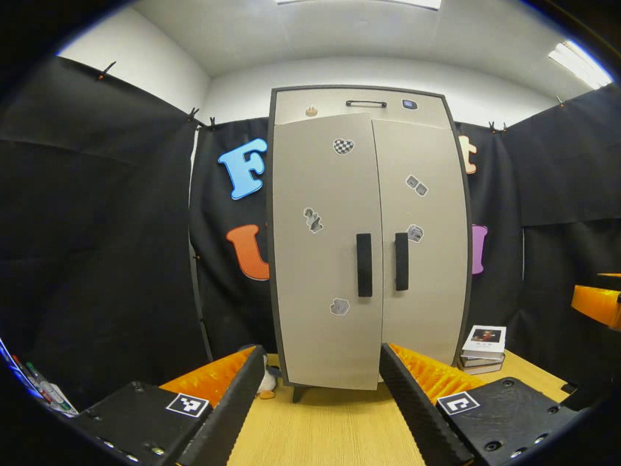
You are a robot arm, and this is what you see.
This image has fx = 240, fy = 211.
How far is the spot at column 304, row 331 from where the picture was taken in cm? 48.1 cm
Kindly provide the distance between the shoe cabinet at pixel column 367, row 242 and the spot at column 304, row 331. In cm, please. 26.1 cm
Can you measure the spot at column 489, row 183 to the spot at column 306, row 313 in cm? 114.9 cm
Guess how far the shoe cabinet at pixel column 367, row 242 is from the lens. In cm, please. 43.7 cm
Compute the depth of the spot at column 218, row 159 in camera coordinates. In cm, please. 108.7 cm
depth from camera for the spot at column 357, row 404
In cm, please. 51.5 cm
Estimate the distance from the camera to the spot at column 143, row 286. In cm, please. 71.2 cm
